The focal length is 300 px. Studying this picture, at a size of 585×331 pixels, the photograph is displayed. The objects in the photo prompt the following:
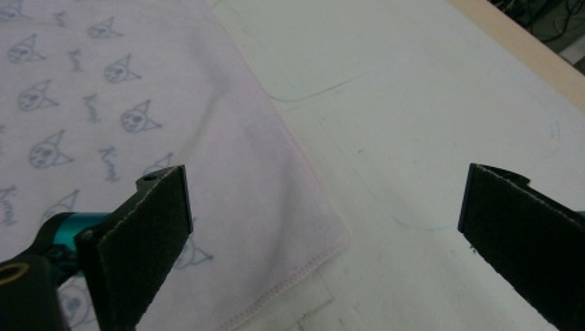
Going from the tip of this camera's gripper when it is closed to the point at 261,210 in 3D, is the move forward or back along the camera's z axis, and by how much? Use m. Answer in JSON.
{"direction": "forward", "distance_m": 0.070}

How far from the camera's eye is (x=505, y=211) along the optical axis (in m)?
0.075

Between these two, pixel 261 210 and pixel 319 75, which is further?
pixel 319 75

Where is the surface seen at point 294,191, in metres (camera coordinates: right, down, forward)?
(0.002, 0.016, 0.190)

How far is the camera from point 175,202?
8.5 cm

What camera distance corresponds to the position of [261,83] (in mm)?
237

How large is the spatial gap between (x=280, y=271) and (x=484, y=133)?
18.7cm

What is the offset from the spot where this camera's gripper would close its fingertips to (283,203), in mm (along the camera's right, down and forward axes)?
(-14, 17, 73)

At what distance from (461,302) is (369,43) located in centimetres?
21.4

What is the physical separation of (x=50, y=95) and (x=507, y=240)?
278 millimetres

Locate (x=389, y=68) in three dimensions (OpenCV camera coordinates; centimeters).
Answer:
(8.3, -8.3, 25.6)

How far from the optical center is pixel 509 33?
302 mm

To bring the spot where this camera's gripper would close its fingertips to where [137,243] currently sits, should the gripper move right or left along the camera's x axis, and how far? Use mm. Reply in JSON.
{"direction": "left", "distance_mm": 44}

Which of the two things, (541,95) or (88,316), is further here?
(541,95)

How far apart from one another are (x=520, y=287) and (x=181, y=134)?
0.195 metres

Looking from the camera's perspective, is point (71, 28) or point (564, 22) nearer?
point (71, 28)

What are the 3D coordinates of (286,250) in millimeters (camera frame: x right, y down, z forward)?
(-3, 49, 173)

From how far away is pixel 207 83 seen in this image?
0.230 metres

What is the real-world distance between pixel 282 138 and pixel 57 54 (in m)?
0.194

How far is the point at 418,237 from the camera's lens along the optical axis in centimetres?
19.1

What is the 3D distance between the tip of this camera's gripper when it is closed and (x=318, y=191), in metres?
0.082

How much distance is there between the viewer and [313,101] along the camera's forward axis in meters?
0.233

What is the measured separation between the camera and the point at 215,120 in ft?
0.700

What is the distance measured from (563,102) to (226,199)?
287 millimetres

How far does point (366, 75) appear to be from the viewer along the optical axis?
0.250 metres

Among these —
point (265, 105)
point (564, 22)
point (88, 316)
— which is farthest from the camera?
point (564, 22)

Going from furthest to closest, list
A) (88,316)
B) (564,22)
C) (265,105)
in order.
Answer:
1. (564,22)
2. (265,105)
3. (88,316)
